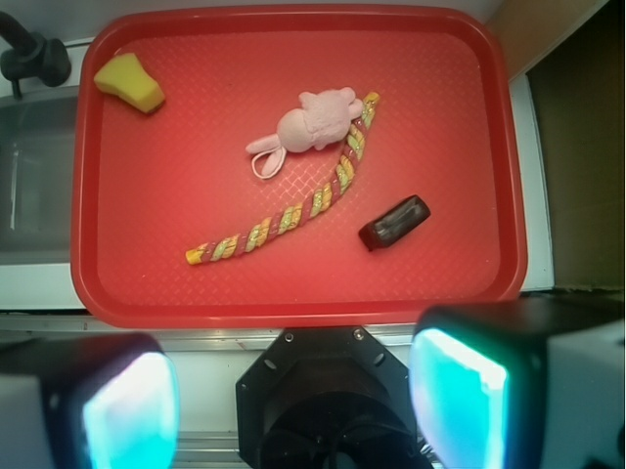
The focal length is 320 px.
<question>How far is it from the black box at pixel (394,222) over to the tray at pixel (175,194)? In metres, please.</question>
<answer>0.196 m</answer>
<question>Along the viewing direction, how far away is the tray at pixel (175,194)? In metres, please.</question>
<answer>0.296 m</answer>
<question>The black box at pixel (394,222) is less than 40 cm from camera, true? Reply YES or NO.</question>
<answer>YES</answer>
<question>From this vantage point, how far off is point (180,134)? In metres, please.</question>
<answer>0.301 m</answer>
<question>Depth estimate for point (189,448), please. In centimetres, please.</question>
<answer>27.8 cm</answer>
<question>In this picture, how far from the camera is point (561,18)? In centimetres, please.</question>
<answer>22.0 cm</answer>
